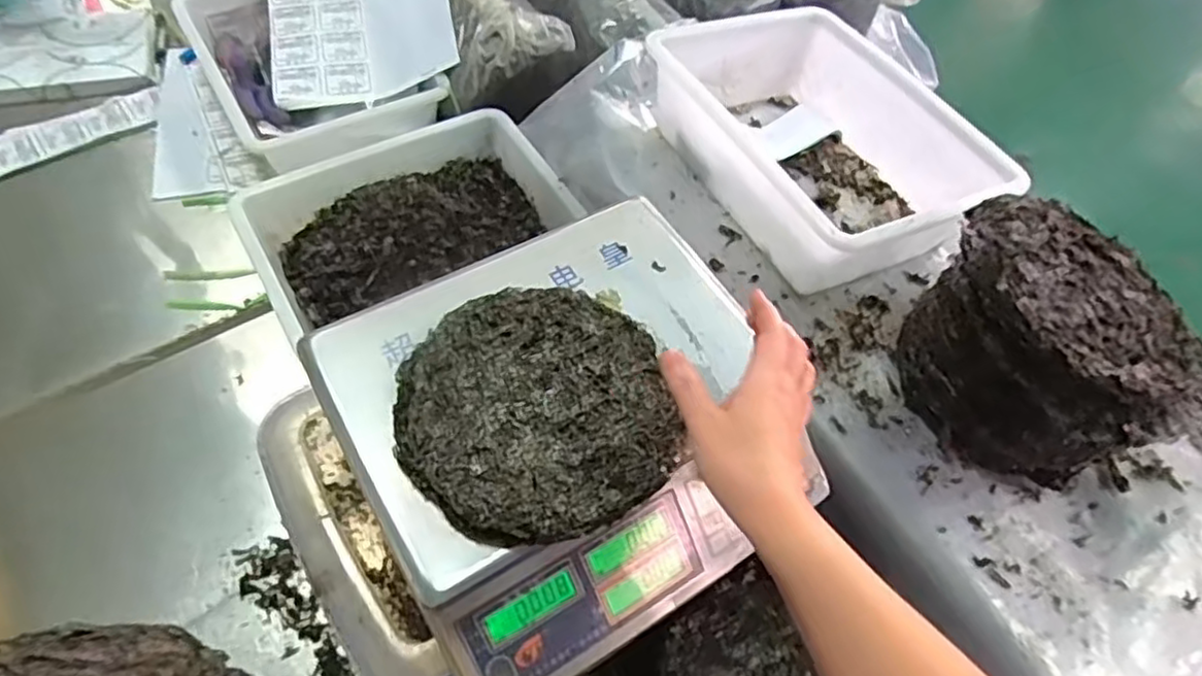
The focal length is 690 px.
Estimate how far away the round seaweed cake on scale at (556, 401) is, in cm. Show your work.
Edges: (392, 424), (684, 424)
Actual size: about 21.0 cm
Size in pixels = 684 - 392 = 292 px
Distance from the camera = focal length * actual size / size in pixels = 690 * 21.0 / 292 = 49.6 cm
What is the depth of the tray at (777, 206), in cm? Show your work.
Edges: (717, 19), (922, 256)
Actual size: about 35.7 cm
Size in pixels = sqrt((922 - 717)^2 + (256 - 19)^2) = 313 px
Distance from the camera = focal length * actual size / size in pixels = 690 * 35.7 / 313 = 78.7 cm
